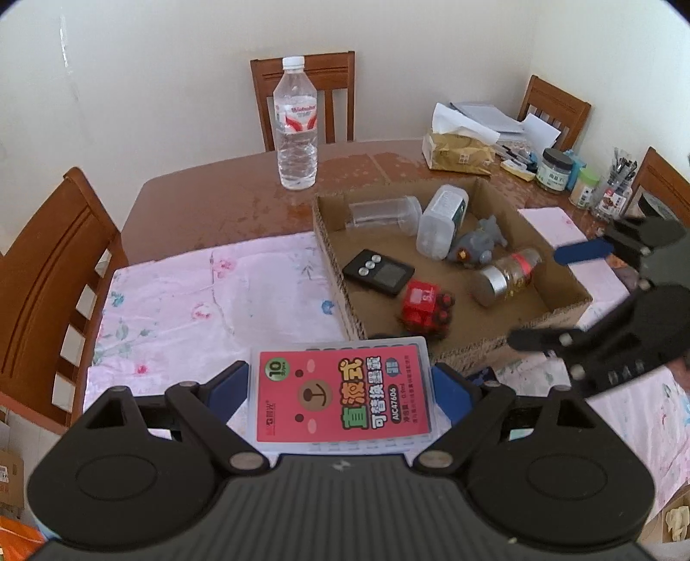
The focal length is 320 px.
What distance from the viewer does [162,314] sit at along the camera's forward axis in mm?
339

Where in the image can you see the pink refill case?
(343, 397)

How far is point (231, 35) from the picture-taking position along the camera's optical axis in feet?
2.701

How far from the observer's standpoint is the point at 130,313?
337 millimetres

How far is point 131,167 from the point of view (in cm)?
106.3

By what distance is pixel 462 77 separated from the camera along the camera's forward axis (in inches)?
45.09

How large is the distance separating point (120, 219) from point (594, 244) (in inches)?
63.75

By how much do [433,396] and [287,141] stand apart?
0.436 m

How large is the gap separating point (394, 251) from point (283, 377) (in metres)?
0.281

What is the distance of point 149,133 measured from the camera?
99.0 centimetres

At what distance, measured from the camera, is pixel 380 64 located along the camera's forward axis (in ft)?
3.440

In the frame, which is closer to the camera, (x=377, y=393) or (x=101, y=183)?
(x=377, y=393)

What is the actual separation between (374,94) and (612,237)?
1239mm

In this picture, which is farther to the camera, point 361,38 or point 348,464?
point 361,38

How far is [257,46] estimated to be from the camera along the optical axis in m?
0.884

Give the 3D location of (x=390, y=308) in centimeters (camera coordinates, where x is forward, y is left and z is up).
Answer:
(33.1, -5.0, -1.9)

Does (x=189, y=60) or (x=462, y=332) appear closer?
(x=462, y=332)

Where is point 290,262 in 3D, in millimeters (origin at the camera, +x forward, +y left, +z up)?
(394, 64, 35)
